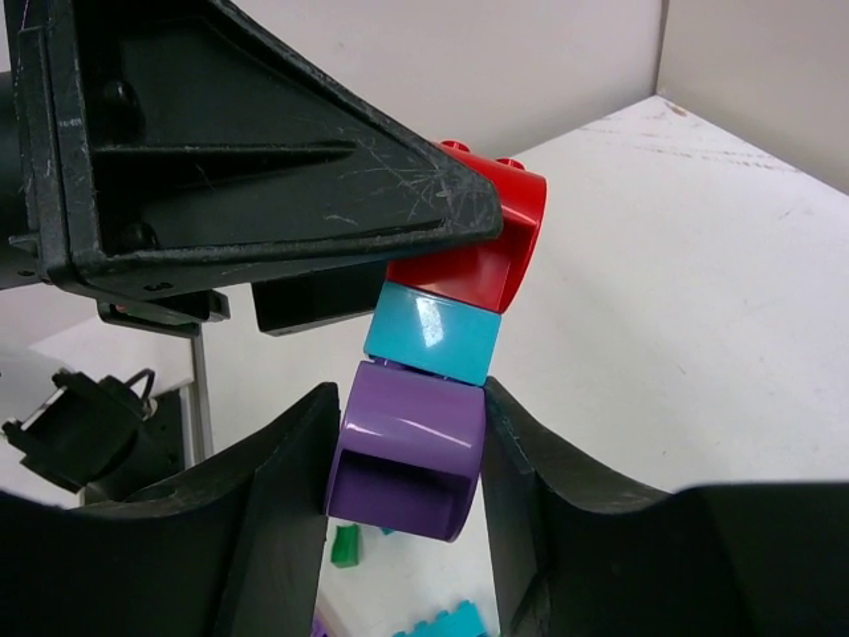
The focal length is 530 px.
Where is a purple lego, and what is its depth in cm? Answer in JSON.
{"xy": [405, 471], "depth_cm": 12.7}
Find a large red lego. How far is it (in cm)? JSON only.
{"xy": [482, 275], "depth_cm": 12.9}
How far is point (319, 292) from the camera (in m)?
0.184
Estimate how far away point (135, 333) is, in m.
0.655
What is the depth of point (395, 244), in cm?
11.0
